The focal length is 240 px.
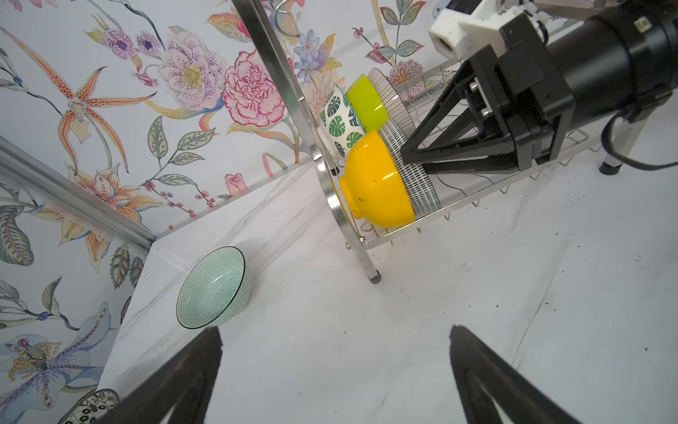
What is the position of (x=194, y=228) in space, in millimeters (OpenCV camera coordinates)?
(-326, 47, 551)

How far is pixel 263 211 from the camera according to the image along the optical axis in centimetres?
49.2

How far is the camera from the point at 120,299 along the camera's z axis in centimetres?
52.5

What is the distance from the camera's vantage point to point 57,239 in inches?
18.26

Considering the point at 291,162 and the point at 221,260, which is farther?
the point at 291,162

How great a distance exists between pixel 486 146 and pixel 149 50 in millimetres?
523

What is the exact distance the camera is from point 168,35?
1.295 feet

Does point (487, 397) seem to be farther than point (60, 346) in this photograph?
No

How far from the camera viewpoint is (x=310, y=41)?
1.468ft

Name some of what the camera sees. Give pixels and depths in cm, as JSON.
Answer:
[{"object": "orange-yellow bowl", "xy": [374, 182], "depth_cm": 23.3}, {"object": "green-leaf", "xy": [336, 121], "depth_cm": 31.9}, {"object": "celadon", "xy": [212, 288], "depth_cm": 38.4}]

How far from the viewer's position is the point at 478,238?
11.70 inches

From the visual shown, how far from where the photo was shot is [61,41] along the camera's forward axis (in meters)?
0.37

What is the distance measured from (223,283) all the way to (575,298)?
1.460 ft

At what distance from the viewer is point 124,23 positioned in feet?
1.22

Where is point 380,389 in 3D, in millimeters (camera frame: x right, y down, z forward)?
(46, 175, 244)

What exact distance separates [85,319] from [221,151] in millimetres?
396

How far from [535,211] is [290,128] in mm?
458

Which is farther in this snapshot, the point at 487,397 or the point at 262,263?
the point at 262,263
